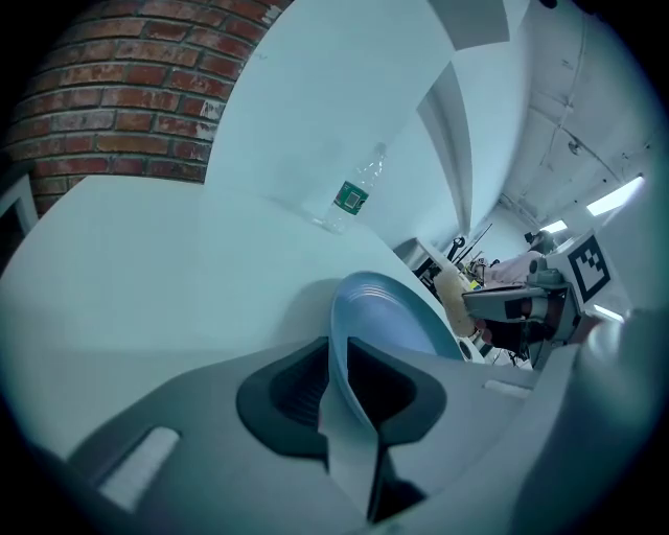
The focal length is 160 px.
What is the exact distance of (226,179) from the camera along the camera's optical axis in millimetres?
260

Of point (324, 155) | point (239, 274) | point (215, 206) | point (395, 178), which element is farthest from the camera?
point (395, 178)

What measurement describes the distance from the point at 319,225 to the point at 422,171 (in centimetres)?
91.4

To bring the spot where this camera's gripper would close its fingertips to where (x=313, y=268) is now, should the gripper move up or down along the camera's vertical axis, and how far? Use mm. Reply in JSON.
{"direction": "up", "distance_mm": 47}

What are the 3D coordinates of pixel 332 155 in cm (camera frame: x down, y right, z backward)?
(-26.7, -0.6, -34.2)

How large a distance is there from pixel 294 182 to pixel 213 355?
369mm

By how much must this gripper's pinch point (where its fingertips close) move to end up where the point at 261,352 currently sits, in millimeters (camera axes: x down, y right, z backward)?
(24, -72, -10)

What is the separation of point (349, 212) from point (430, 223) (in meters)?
1.543

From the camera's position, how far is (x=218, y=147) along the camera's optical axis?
8.29 inches

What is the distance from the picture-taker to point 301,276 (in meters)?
0.214

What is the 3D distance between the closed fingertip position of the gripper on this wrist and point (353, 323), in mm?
61

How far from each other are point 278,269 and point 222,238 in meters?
0.087

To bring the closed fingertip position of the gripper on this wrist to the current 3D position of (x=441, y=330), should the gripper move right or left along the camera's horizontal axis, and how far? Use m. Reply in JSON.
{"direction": "right", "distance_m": 0.168}

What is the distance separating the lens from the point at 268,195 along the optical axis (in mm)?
337

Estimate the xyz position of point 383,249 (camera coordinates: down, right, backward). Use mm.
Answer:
(-48, 155, -499)

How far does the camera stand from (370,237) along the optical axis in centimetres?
52.2

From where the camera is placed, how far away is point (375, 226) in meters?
1.016

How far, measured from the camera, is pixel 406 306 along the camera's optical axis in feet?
0.810

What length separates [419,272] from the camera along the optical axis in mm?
1507

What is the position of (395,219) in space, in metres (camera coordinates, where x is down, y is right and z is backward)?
(-0.324, 0.441, -1.095)

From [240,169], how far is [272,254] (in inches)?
8.28

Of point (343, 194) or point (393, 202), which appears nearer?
point (343, 194)

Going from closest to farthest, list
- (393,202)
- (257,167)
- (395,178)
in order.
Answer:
(257,167) → (395,178) → (393,202)

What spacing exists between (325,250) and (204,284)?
0.211 m

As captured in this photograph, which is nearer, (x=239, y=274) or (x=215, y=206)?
(x=239, y=274)

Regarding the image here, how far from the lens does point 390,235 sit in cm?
123.4

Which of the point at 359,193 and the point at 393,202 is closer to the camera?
the point at 359,193
